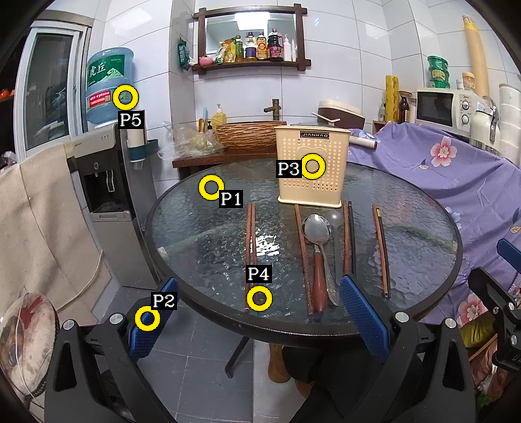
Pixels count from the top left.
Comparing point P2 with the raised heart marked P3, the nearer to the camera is point P2.
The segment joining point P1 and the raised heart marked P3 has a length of 28.2 centimetres.
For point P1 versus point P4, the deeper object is point P1.
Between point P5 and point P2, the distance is 104.9 centimetres.
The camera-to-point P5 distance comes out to 66.2 centimetres.
